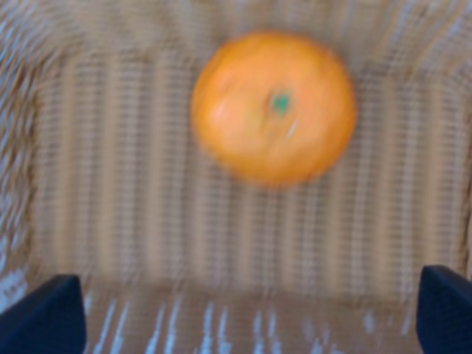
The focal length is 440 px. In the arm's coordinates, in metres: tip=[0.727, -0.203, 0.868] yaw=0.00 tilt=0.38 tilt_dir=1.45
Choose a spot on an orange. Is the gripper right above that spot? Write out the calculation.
Orange: pixel (274, 110)
Spot straight below the gripper: (233, 233)
Error right in the picture ≈ 0.016 m
Error up in the picture ≈ 0.059 m
Picture right, in the arm's axes = (cos(yaw), sin(yaw)) = (cos(0.00), sin(0.00)) = (1.000, 0.000)
Picture up, in the arm's axes = (-sin(yaw), cos(yaw)) = (0.000, 1.000)
Move = error right · picture right + error up · picture up = 0.016 · (1.000, 0.000) + 0.059 · (0.000, 1.000) = (0.016, 0.059) m
Target = tip + move = (0.727, -0.203) + (0.016, 0.059) = (0.743, -0.144) m
Length of the move = √(0.016² + 0.059²) = 0.061 m
Lined up (within 0.02 m)? 0.061 ≥ 0.02, so no
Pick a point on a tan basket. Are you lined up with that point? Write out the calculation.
Tan basket: pixel (195, 261)
Spot straight below the gripper: (233, 233)
Error right in the picture ≈ -0.020 m
Error up in the picture ≈ -0.014 m
Picture right, in the arm's axes = (cos(yaw), sin(yaw)) = (cos(0.00), sin(0.00)) = (1.000, 0.000)
Picture up, in the arm's axes = (-sin(yaw), cos(yaw)) = (0.000, 1.000)
Move = error right · picture right + error up · picture up = -0.020 · (1.000, 0.000) + (-0.014) · (0.000, 1.000) = (-0.020, -0.014) m
Target = tip + move = (0.727, -0.203) + (-0.020, -0.014) = (0.707, -0.217) m
Length of the move = √((-0.020)² + (-0.014)²) = 0.024 m
Lined up (within 0.02 m)? 0.024 ≥ 0.02, so no
